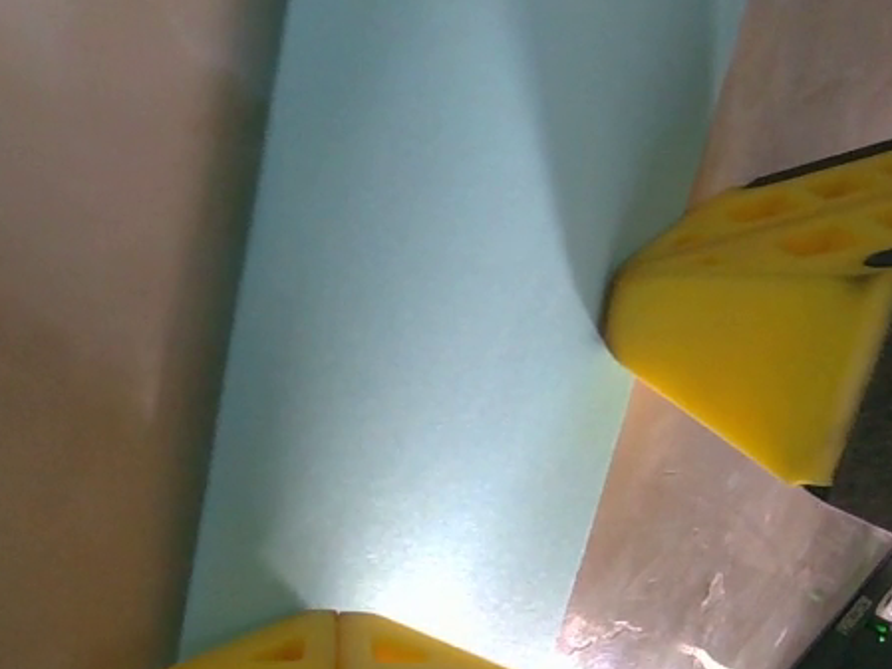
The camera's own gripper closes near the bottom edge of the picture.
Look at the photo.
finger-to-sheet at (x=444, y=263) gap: 50 millimetres
